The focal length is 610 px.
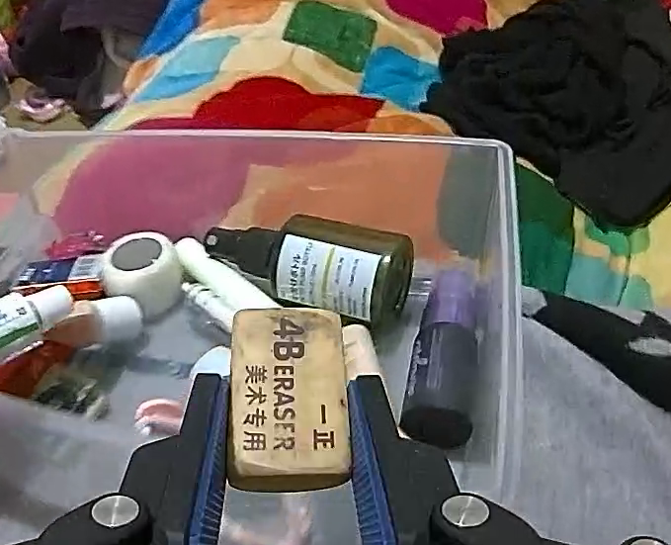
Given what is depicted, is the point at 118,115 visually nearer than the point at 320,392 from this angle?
No

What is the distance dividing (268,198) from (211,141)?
0.120 ft

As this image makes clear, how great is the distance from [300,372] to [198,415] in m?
0.03

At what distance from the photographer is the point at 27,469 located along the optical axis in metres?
0.18

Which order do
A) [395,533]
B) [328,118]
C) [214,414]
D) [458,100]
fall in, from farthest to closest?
1. [458,100]
2. [328,118]
3. [214,414]
4. [395,533]

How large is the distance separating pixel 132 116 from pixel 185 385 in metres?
0.39

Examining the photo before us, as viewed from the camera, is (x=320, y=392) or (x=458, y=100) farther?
(x=458, y=100)

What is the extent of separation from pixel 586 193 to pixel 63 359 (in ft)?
1.48

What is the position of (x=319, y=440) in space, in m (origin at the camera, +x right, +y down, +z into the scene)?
(-0.003, 0.032, 0.114)

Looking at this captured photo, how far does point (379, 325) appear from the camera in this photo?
25.4 cm

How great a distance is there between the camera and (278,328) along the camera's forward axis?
133 mm

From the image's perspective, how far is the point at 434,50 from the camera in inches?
27.42

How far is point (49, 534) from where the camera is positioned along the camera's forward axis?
69mm

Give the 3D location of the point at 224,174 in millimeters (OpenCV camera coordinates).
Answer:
(-51, -45, 275)

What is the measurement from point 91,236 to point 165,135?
8.6 centimetres

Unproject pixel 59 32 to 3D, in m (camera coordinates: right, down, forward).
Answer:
(-0.443, -0.390, 0.865)

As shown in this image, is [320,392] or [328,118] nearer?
[320,392]

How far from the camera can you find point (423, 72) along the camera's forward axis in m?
0.67

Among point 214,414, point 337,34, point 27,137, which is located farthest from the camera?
point 337,34

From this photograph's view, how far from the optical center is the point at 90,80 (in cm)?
92.8

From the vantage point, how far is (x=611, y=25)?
1.996 feet

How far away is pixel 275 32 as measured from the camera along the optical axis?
0.65 m

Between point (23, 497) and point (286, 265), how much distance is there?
0.472ft
